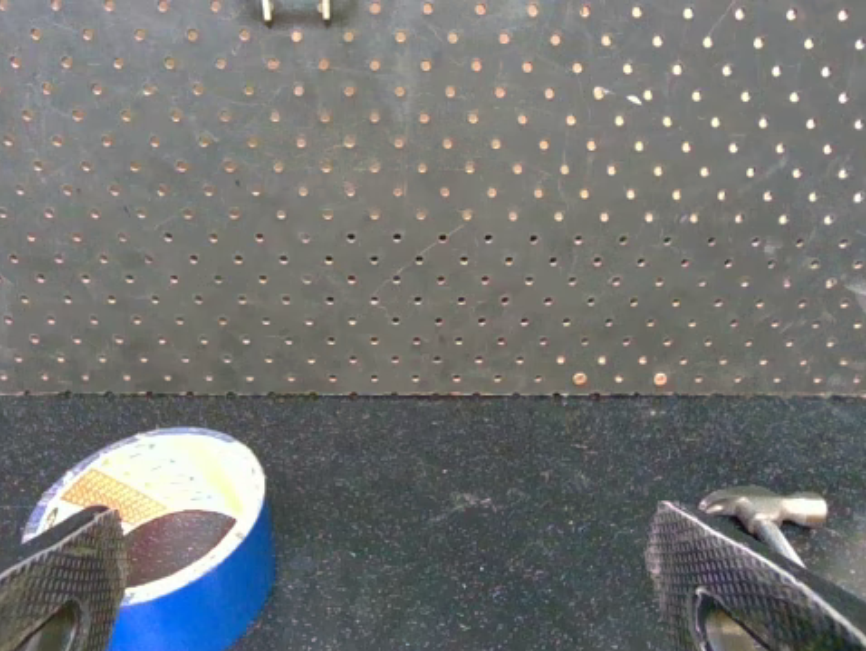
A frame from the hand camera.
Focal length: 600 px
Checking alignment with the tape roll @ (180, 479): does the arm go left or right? Left.
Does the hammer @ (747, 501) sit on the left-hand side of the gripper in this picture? No.
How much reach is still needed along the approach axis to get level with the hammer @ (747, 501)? 136 millimetres.
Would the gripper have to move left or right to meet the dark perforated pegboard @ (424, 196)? Right.
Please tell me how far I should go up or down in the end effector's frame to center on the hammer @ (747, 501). Down: 127 millimetres.
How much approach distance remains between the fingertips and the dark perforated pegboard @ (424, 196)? 252 millimetres.
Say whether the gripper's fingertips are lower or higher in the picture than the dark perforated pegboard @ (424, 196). Lower.
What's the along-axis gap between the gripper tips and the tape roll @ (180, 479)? 140 millimetres.
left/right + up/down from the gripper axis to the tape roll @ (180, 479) Left: 102 millimetres; down: 122 millimetres.
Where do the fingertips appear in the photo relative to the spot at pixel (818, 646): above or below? Above.
